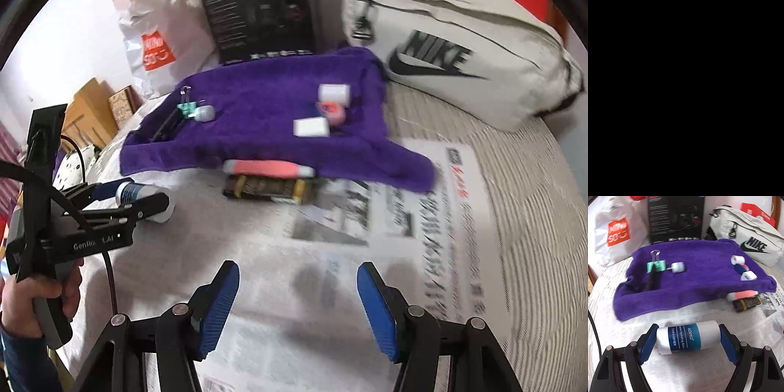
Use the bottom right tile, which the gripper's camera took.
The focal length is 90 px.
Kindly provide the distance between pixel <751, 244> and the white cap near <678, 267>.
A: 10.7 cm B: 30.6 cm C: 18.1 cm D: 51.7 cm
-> B
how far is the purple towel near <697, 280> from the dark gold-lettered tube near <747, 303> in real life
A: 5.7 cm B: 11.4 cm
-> B
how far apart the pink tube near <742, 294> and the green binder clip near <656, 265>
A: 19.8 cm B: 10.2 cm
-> A
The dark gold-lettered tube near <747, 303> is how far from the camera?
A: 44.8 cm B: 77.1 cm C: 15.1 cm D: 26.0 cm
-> C
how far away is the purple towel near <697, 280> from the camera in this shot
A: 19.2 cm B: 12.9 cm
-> A
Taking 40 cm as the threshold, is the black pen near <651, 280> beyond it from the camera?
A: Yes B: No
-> B
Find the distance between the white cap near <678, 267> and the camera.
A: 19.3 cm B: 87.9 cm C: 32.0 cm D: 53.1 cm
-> A
